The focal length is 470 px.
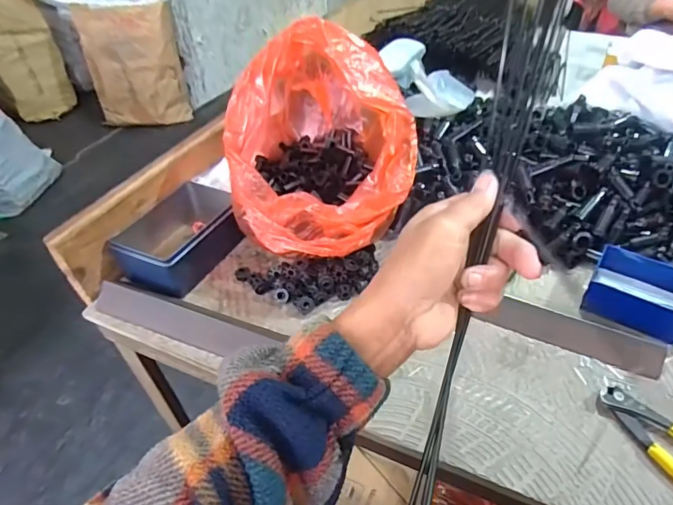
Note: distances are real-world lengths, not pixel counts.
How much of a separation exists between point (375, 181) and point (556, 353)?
289 mm

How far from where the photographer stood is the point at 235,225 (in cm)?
64.3

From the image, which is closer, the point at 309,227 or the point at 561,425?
the point at 561,425

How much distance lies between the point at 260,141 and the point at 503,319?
0.408m

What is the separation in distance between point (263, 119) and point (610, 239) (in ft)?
1.601

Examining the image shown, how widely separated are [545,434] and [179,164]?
1.841ft

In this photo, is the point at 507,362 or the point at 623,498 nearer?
the point at 623,498

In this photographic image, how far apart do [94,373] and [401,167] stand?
4.577ft

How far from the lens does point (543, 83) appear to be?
103.5 centimetres

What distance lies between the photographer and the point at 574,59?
1.160 metres

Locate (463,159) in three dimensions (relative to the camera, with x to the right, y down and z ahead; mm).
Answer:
(192, -138, 704)

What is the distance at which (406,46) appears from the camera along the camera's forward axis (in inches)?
38.40

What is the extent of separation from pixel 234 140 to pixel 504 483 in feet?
1.527

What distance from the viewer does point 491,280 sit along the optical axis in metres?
0.276

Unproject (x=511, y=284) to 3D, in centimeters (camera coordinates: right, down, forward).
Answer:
(22.3, 4.1, 58.5)

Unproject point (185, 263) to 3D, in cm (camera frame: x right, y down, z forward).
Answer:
(-18.5, 1.4, 60.6)

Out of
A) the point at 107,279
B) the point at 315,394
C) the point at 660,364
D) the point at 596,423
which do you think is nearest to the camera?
the point at 315,394

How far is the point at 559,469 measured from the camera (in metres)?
0.401

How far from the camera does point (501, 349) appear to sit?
0.504 metres

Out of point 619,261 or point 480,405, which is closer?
point 480,405

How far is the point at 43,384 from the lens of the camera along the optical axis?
5.082 ft

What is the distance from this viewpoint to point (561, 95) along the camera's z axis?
1003mm

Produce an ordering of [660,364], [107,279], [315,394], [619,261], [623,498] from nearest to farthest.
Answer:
[315,394]
[623,498]
[660,364]
[619,261]
[107,279]
